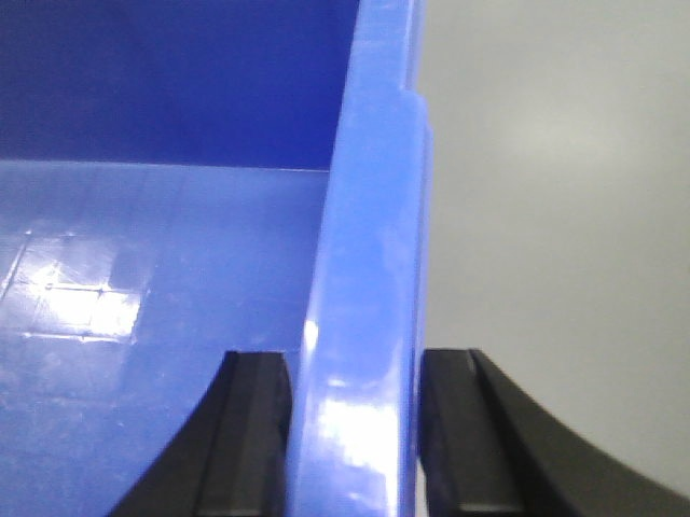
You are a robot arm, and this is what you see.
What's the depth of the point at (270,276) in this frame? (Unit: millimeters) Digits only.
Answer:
295
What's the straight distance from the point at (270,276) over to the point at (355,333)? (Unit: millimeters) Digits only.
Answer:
189
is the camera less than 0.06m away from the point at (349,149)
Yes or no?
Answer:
no
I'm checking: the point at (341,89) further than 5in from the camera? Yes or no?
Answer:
yes
